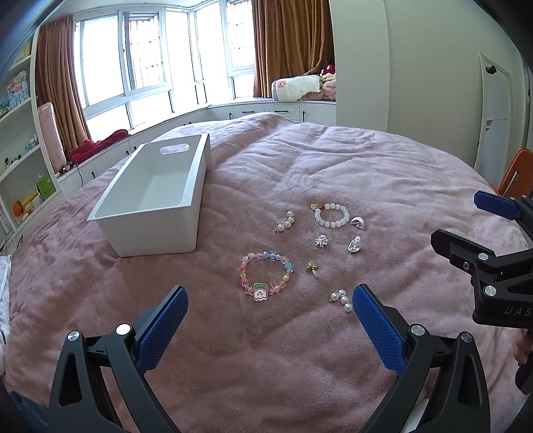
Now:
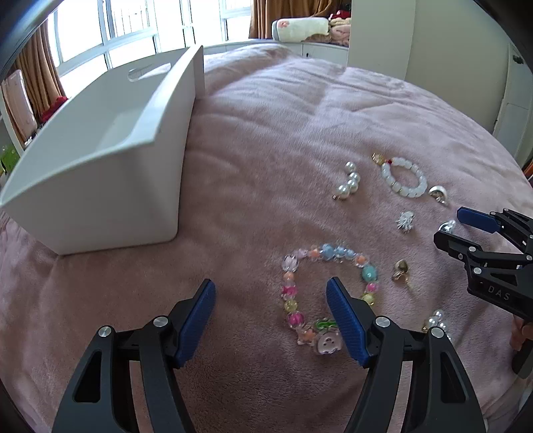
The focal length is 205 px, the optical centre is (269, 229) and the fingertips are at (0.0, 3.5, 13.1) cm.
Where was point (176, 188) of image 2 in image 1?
[195, 227]
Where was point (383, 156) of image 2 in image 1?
[318, 204]
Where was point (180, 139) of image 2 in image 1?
[198, 200]
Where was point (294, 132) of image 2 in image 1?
[262, 196]
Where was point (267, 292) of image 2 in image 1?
[233, 270]
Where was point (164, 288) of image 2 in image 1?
[187, 269]
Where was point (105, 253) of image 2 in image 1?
[154, 255]
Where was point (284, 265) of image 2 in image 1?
[242, 259]
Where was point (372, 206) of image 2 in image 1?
[299, 234]
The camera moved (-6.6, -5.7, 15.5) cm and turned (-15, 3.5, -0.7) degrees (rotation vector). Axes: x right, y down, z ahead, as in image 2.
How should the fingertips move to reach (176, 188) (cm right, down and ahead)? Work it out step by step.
Match in image 1: (195, 227)
Lens distortion: too large to triangulate
Depth by eye: about 15.7 cm
Right of the camera: about -7.7 cm
Down from the camera: about -3.5 cm
Offset = (right, down, depth) - fingertips = (-7.7, -3.5, 15.7) - (0.0, 3.5, 13.1) = (-7.7, -7.0, 2.6) cm
If I closed now, would that point be between the fingertips? no
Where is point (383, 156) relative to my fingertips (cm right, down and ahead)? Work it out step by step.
Match in image 1: (318, 204)
Lens distortion: too large to triangulate
Depth by eye: about 21.0 cm
Right of the camera: about 13.9 cm
Down from the camera: about -9.0 cm
Offset = (right, down, depth) - fingertips = (13.9, -9.0, 21.0) - (0.0, 3.5, 13.1) = (13.9, -12.5, 7.9) cm
If I closed now, would that point be between the fingertips? no
